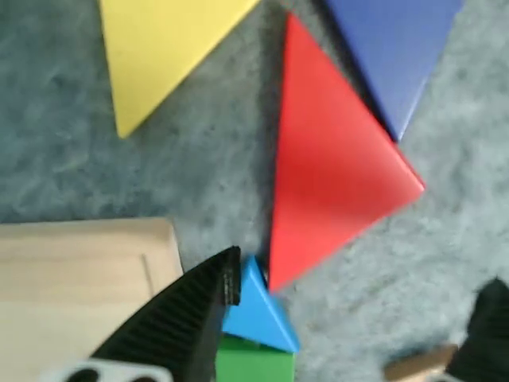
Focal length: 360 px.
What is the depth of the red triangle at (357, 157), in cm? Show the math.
Real size ≈ 4.0 cm
Opposite edges: (277, 152), (406, 161)
Size in the image = √((406 − 277)² + (161 − 152)²) = 129 px
Distance = focal length × real size ÷ size in the image = 360 × 4.0 ÷ 129 = 11.2 cm
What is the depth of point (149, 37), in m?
0.095
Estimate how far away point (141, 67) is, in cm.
9.8
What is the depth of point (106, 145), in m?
0.118
